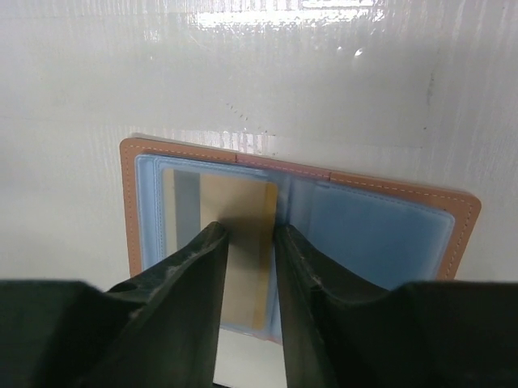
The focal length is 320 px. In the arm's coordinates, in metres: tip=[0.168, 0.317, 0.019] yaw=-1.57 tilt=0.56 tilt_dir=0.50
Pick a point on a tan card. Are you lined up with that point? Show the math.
Tan card: pixel (242, 203)
Where the gripper would land: (252, 229)
Offset right in the picture: about -0.005 m
Offset up in the picture: about 0.013 m
Picture right, in the arm's axes = (cos(yaw), sin(yaw)) = (cos(-1.57), sin(-1.57)) = (0.001, -1.000)
Picture up, in the arm's axes = (-sin(yaw), cos(yaw)) = (1.000, 0.001)
Move = offset right * picture right + offset up * picture up = -0.005 * (0.001, -1.000) + 0.013 * (1.000, 0.001) = (0.013, 0.005) m
New position = tip + move = (0.168, 0.317) + (0.013, 0.005) = (0.181, 0.322) m
Length of the move = sqrt(0.013^2 + 0.005^2) = 0.014 m
Lined up (within 0.02 m)? 0.014 < 0.02, so yes
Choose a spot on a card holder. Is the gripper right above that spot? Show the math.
Card holder: pixel (372, 234)
Where the gripper would land: (252, 229)
Offset right in the picture: about 0.054 m
Offset up in the picture: about 0.005 m
Picture right, in the arm's axes = (cos(yaw), sin(yaw)) = (cos(-1.57), sin(-1.57)) = (0.001, -1.000)
Picture up, in the arm's axes = (-sin(yaw), cos(yaw)) = (1.000, 0.001)
Move = offset right * picture right + offset up * picture up = 0.054 * (0.001, -1.000) + 0.005 * (1.000, 0.001) = (0.005, -0.054) m
New position = tip + move = (0.168, 0.317) + (0.005, -0.054) = (0.173, 0.263) m
Length of the move = sqrt(0.005^2 + (-0.054)^2) = 0.054 m
Lined up (within 0.02 m)? 0.054 >= 0.02, so no
